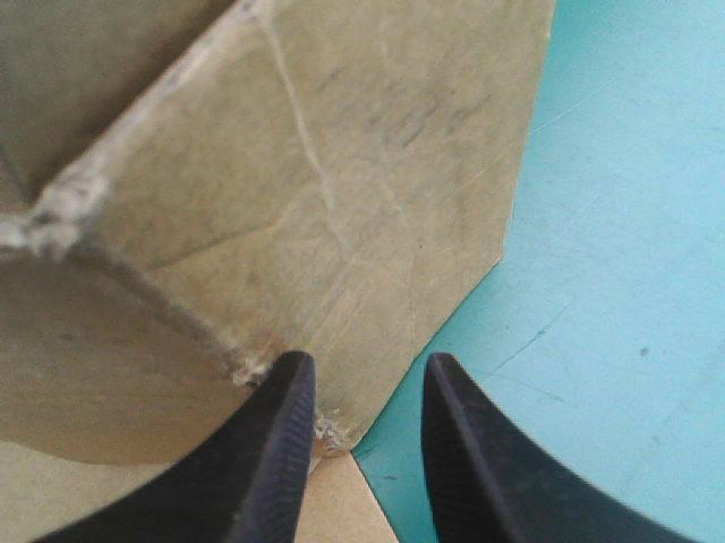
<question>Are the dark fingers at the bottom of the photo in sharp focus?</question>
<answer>No, the dark fingers look blurry.</answer>
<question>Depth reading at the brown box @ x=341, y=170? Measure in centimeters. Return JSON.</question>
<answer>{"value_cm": 10.1}</answer>
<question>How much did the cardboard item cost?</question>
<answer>Can't tell from the photo.</answer>
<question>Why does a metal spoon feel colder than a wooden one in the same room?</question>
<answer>Metal conducts heat away from your hand faster than wood does.</answer>
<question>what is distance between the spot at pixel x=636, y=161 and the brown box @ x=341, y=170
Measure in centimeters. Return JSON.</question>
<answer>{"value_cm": 19.6}</answer>
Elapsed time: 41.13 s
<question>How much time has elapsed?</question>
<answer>The elapsed time is 41.13 s.</answer>
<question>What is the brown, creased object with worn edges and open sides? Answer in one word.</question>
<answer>Box</answer>
